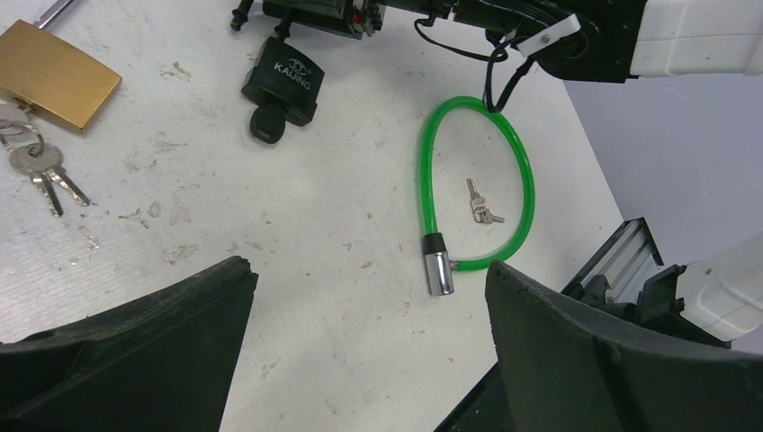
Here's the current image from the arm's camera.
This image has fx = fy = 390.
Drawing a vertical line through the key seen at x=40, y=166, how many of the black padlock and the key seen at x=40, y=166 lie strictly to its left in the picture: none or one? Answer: none
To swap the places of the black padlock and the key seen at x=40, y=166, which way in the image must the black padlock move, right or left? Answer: left
